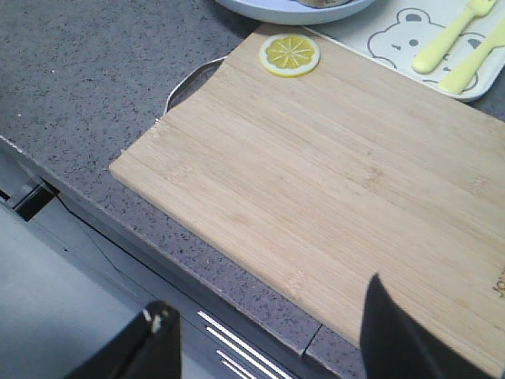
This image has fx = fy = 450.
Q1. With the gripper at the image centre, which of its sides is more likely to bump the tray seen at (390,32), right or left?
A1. right

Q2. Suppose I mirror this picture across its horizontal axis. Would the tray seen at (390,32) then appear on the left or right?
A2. right

